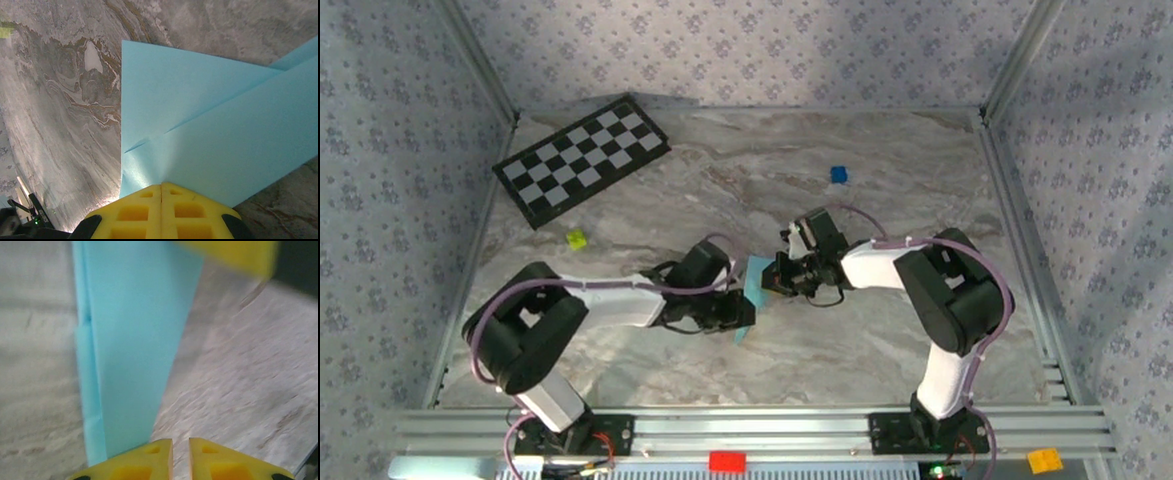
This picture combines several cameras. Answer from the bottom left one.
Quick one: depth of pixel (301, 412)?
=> around 21.2 cm
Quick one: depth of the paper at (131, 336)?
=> around 8.4 cm
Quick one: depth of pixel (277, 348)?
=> around 15.2 cm
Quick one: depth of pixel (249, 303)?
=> around 12.1 cm
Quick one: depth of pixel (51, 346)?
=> around 6.9 cm
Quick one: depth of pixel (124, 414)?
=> around 9.0 cm
